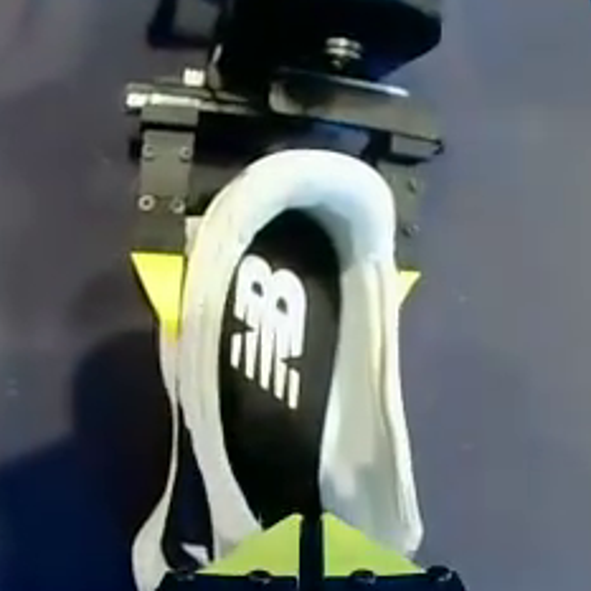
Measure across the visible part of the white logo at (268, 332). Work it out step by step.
True size: about 4.9 cm
Edge pixels: (266, 388), (271, 269)
Apparent size = sqrt((271 - 266)^2 + (388 - 269)^2) = 119 px
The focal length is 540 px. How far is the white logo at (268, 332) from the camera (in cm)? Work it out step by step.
Depth = focal length * true size / apparent size = 540 * 4.9 / 119 = 22.2 cm
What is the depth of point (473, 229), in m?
0.293
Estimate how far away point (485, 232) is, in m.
0.295
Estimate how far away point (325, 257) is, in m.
0.222
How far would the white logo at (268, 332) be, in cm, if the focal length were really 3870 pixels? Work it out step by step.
Depth = focal length * true size / apparent size = 3870 * 4.9 / 119 = 159.4 cm
